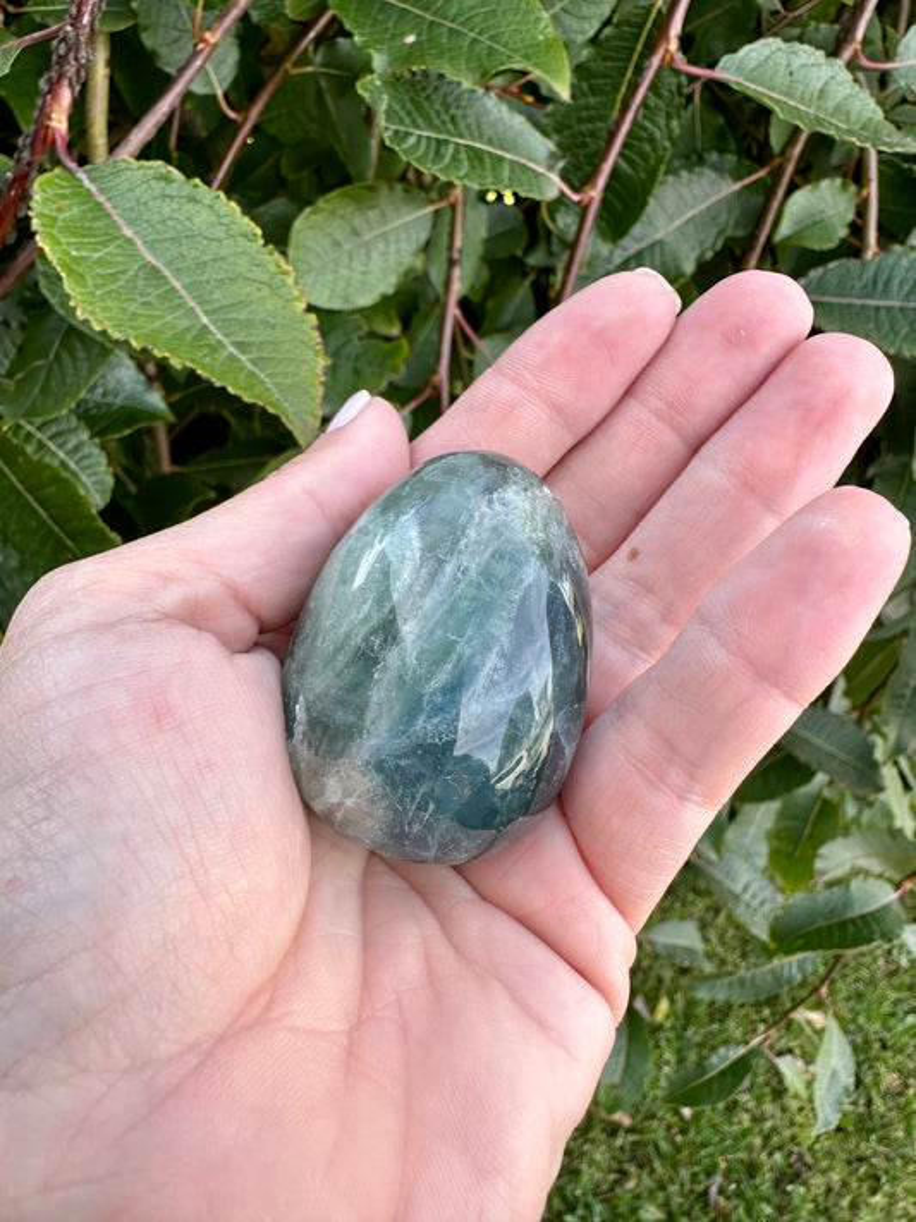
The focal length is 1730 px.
Query: For this image, determine the depth of the point at (908, 712). A rough figure will do.
Result: 33 cm
Query: For this image, determine the depth of the point at (385, 464). A rough figure will do.
Result: 28 cm
Query: For this image, determine the depth of the green fluorite egg at (442, 662). A rough figure will do.
Result: 24 cm
Query: For this image, determine the depth of the point at (511, 798). A rough figure will do.
Result: 25 cm
Query: For this image, determine the depth of the point at (136, 513). A rough figure will do.
Result: 33 cm
Query: How far apart are the green fluorite egg at (442, 662) and the point at (385, 464) in real space, point to point? A rough figure will do.
Result: 5 cm
